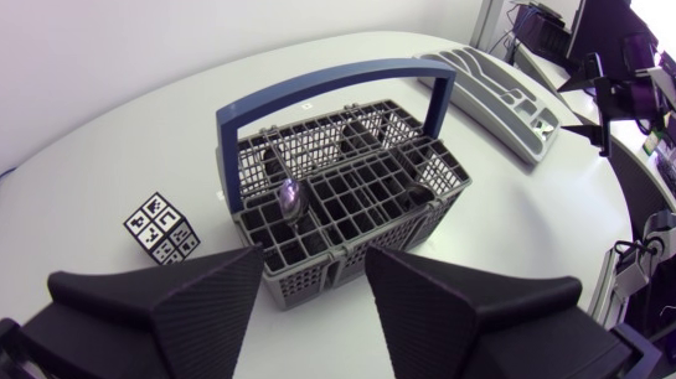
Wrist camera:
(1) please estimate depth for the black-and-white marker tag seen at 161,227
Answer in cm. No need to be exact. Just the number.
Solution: 26
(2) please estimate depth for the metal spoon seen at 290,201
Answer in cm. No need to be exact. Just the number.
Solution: 20
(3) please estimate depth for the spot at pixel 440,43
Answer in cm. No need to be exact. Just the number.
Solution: 81
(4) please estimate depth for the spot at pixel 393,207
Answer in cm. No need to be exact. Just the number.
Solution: 24
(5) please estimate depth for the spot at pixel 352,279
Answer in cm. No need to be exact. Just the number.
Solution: 31
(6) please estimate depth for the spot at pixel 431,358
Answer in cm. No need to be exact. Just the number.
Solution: 6
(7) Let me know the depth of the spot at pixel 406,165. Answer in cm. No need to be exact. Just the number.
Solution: 27
